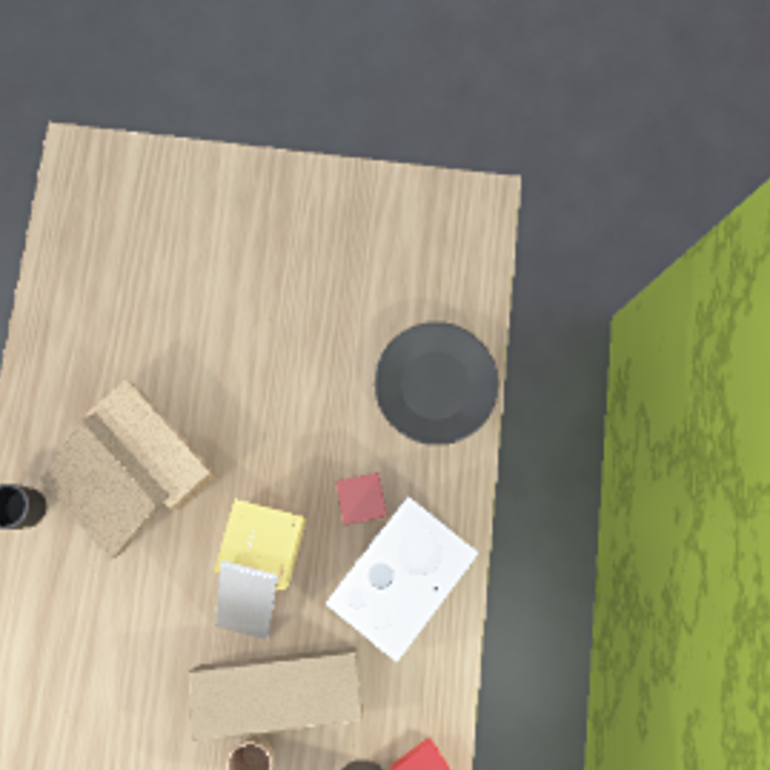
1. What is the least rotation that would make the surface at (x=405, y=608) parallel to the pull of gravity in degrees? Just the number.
89
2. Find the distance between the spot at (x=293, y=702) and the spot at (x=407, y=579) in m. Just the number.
0.173
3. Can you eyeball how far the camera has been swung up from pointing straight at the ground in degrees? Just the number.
9
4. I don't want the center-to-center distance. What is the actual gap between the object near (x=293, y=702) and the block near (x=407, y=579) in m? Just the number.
0.020
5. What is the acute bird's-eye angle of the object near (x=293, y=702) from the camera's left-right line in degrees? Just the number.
6
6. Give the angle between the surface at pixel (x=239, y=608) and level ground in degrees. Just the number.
56
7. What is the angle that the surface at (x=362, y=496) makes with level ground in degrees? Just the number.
0
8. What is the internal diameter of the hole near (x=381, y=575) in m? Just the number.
0.028
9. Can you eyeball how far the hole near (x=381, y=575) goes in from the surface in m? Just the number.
0.033
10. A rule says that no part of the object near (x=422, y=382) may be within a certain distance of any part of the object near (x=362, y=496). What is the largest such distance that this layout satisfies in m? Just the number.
0.052
